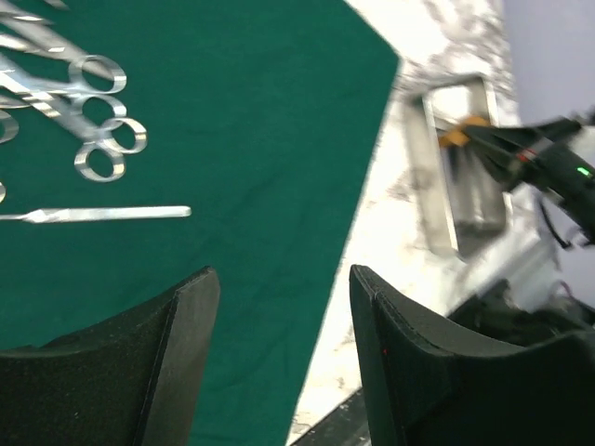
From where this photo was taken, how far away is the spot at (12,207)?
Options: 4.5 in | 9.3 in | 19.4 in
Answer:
9.3 in
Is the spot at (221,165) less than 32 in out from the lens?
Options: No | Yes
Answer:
Yes
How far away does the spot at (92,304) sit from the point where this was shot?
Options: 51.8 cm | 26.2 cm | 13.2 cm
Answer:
26.2 cm
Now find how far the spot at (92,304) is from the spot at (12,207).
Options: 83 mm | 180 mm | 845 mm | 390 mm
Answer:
83 mm
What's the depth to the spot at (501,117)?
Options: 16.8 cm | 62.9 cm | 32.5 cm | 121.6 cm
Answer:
62.9 cm
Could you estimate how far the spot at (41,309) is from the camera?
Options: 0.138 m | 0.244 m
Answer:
0.244 m
